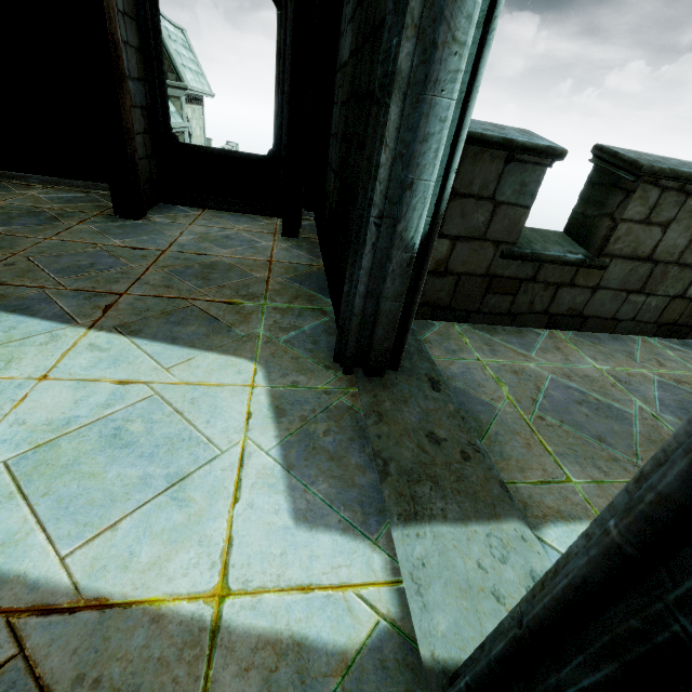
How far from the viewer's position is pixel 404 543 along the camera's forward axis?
4.87 feet

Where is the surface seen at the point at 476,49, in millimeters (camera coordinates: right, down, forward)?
(602, -1372, 1600)

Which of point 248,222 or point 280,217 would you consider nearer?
point 248,222

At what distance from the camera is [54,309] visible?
2.68 meters

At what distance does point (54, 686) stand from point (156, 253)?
3778mm

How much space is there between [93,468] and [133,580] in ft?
1.97

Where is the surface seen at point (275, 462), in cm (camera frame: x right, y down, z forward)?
(-37, 60, 180)

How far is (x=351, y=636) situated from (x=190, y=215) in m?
5.74

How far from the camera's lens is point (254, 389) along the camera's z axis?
2.24 meters

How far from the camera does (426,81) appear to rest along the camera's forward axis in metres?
1.60

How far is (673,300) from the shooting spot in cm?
376

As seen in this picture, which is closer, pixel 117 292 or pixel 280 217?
pixel 117 292

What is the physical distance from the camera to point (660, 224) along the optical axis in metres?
3.26

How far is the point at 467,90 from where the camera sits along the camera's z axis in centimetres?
167

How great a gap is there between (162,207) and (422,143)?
529cm

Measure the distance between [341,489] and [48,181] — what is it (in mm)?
7154

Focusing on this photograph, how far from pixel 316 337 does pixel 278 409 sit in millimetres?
912

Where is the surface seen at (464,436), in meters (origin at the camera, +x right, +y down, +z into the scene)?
(0.72, 0.55, 2.09)

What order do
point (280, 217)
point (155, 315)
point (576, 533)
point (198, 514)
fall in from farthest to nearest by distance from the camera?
point (280, 217) → point (155, 315) → point (576, 533) → point (198, 514)

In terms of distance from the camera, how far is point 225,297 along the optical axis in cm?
326

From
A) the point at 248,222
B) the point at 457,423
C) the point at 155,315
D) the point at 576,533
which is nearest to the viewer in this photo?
the point at 576,533

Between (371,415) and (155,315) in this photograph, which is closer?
(371,415)

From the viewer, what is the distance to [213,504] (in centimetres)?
156
